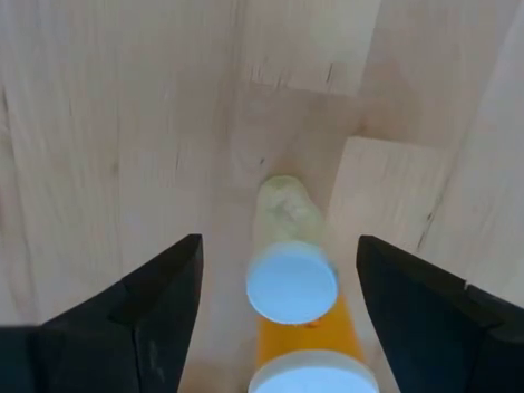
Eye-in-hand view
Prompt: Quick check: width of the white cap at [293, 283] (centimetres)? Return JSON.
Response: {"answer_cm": 2.6}

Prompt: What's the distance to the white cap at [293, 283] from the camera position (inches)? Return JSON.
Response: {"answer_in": 4.0}

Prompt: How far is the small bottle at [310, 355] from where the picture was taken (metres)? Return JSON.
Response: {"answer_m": 0.114}

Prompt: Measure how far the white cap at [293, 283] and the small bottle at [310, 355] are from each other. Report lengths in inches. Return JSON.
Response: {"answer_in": 1.2}

